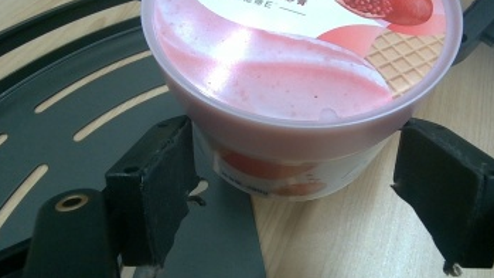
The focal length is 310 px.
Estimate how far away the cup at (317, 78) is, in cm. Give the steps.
Physical size ≈ 6.4 cm
Opposite edges: (166, 78), (440, 78)
Apparent size = 440 − 166 = 274 px
Distance = focal length × physical size ÷ apparent size = 310 × 6.4 ÷ 274 = 7.2 cm
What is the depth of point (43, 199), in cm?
17.3
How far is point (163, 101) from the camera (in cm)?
21.0
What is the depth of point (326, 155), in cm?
7.8
